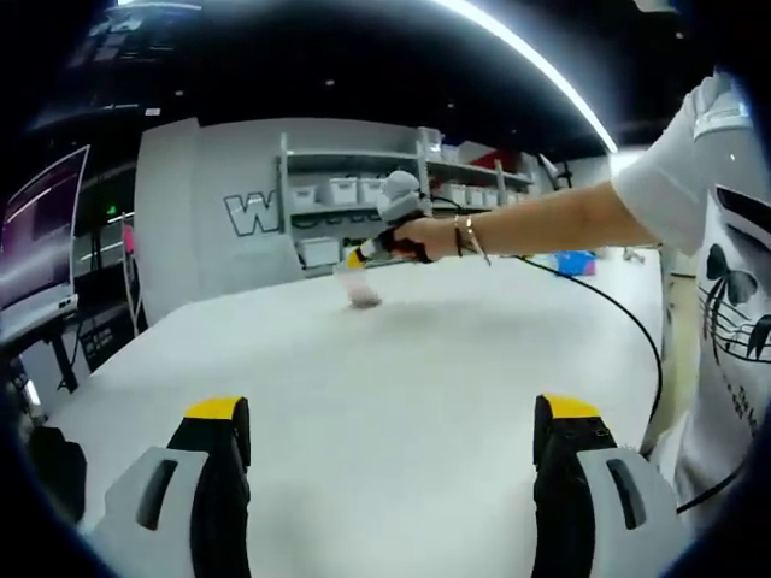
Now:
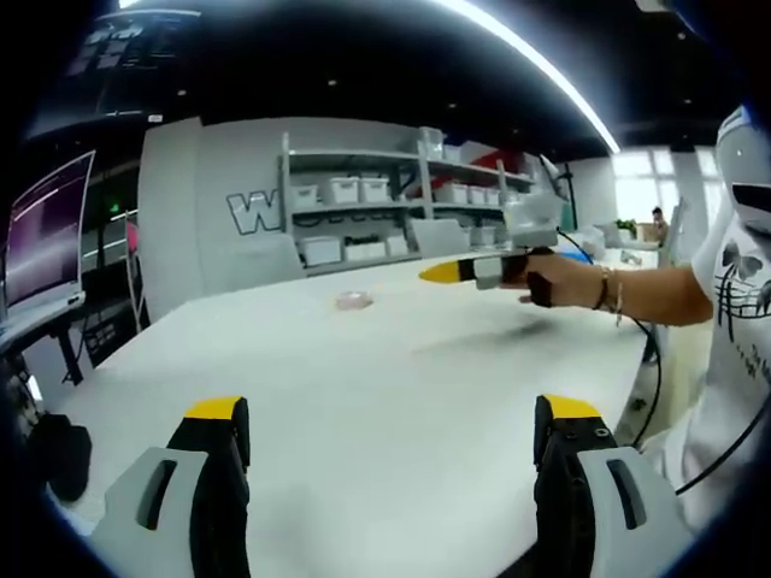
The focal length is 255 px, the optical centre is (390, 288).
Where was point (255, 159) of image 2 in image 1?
[253, 160]
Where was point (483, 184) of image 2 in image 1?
[482, 184]
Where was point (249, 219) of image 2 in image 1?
[247, 221]
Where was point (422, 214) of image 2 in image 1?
[420, 215]
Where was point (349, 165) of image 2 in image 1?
[348, 166]
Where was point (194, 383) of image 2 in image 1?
[191, 391]
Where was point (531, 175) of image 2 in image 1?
[529, 175]
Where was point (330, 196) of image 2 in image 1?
[329, 197]
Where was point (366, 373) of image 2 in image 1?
[377, 380]
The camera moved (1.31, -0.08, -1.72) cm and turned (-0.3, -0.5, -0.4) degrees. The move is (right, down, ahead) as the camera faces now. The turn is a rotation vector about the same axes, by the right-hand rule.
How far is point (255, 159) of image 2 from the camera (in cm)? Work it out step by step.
In image 1: (253, 160)
Lens distortion: too large to triangulate
Depth by eye ≈ 236.2 cm
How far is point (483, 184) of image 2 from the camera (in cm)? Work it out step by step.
In image 1: (482, 184)
Lens distortion: too large to triangulate
Depth by eye ≈ 371.3 cm
